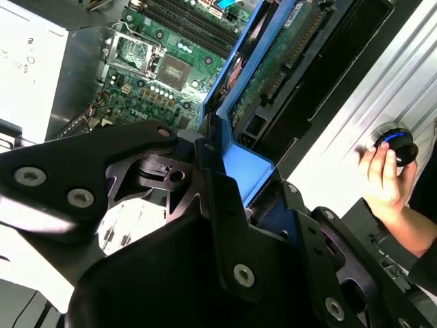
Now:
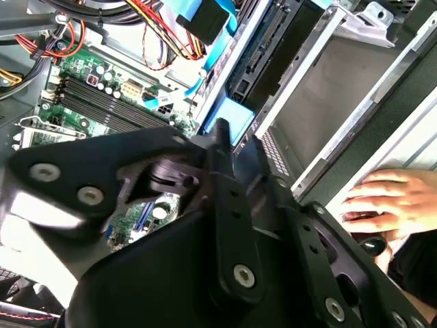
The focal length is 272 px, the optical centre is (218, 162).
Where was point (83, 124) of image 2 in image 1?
[159, 35]
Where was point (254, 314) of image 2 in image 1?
on the gripper
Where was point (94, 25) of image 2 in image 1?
out of view
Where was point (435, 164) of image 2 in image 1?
out of view
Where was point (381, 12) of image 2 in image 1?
out of view
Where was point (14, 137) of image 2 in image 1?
[106, 41]
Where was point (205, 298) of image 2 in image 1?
on the gripper
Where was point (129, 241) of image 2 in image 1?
hidden
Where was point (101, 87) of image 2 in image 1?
out of view
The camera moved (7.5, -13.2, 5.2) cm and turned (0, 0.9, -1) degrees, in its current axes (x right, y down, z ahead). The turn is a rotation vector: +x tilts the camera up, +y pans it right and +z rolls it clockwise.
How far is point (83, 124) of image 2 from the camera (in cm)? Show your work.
Match in image 1: (159, 35)
Lens distortion: small
With the camera's turn undone = (159, 35) rotated by (0, -0.9, 1) degrees = (157, 34)
Shift in y = 34 − 124 = -90 px
Pixels from centre = 34 − 162 = -128 px
Depth = (focal length × move down − pixels from centre × move ahead) / shift = (272 × (-13.2) − (-128) × 5.2) / (-90) = (-3590.4 − (-665.6)) / (-90) = -2924.8 / (-90) = 32.5 cm
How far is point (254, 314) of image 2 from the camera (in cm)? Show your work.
Match in image 1: it moves with the camera, so can't triangulate
Estimated depth ≈ 6.5 cm
